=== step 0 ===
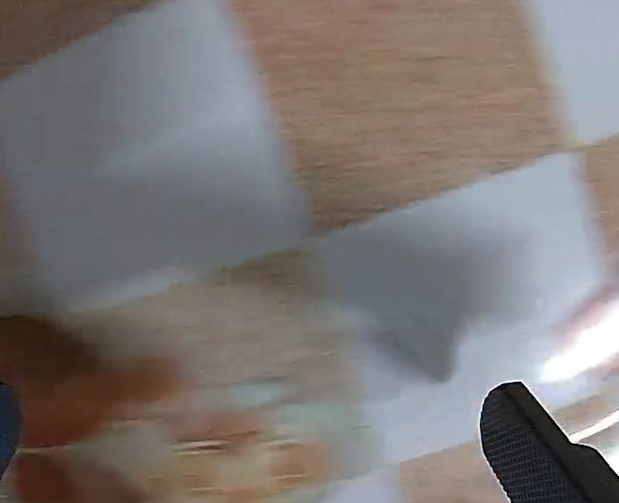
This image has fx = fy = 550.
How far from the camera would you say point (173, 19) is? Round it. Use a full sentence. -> From the viewpoint of this photo, point (173, 19) is 4 inches away.
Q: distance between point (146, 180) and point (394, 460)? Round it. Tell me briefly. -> The estimated distance from point (394, 460) to point (146, 180) is 3 inches.
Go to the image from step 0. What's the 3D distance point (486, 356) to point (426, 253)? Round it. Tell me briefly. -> The Euclidean distance from point (486, 356) to point (426, 253) measures 1 inch.
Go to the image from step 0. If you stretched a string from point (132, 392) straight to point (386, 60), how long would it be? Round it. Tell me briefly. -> The estimated distance from point (386, 60) to point (132, 392) is 4 inches.
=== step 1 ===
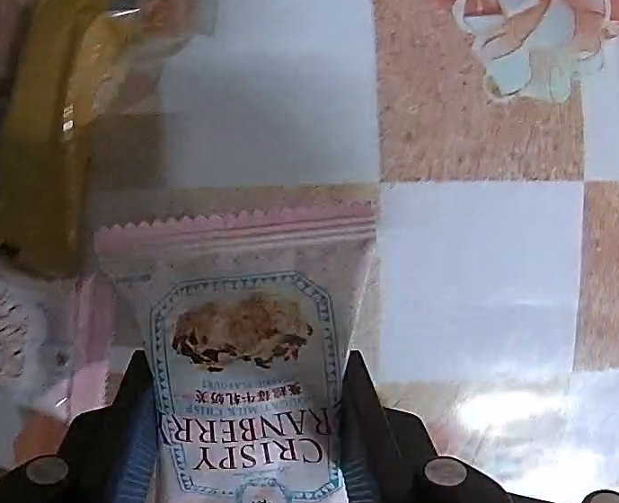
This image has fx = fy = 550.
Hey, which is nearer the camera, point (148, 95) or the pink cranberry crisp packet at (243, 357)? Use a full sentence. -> Of point (148, 95) and the pink cranberry crisp packet at (243, 357), the camera is closer to the pink cranberry crisp packet at (243, 357).
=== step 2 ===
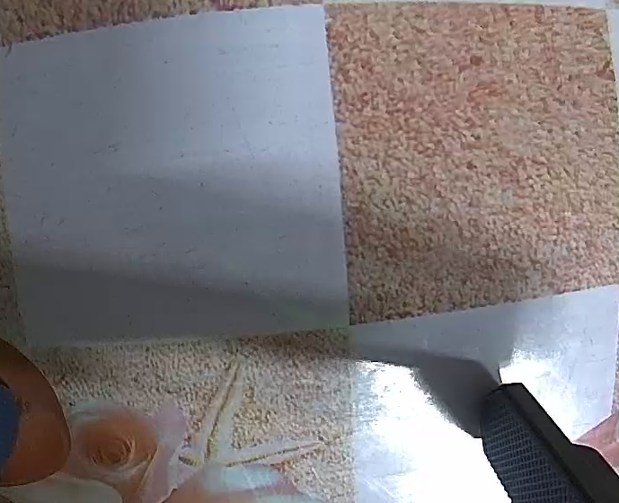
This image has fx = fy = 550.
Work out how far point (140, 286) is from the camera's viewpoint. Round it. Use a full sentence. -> In this image, the depth of point (140, 286) is roughly 5 inches.
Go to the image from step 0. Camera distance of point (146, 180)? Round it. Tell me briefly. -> Point (146, 180) sits 4 inches from the camera.
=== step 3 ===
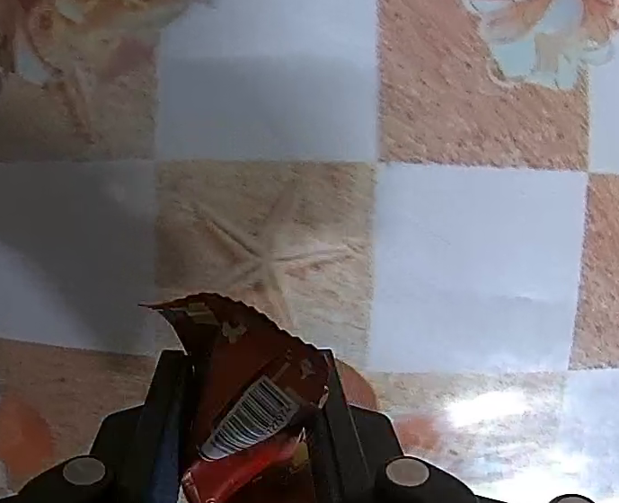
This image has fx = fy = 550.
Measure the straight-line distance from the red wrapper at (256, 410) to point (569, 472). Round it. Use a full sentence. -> Taking depth into account, the red wrapper at (256, 410) and point (569, 472) are 5 inches apart.
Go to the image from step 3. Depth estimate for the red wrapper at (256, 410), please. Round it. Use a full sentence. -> The camera is separated from the red wrapper at (256, 410) by 4 inches.
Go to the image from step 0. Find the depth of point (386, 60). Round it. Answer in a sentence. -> The distance from the camera to point (386, 60) comes out to 4 inches.
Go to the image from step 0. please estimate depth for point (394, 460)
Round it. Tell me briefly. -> The range from the camera to point (394, 460) is 5 inches.
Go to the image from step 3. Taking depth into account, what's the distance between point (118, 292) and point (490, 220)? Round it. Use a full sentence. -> The segment joining point (118, 292) and point (490, 220) has a length of 5 inches.
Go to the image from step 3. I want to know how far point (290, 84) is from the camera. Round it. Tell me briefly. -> The distance between the lens and point (290, 84) is 6 inches.
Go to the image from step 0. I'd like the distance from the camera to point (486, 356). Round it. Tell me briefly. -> The z-distance from the camera to point (486, 356) is 5 inches.
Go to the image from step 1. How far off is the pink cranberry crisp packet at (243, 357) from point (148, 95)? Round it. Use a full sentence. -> A straight line from point (148, 95) to the pink cranberry crisp packet at (243, 357) would be 4 inches long.
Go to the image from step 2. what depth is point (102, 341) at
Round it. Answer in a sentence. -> The distance from the camera to point (102, 341) comes out to 5 inches.
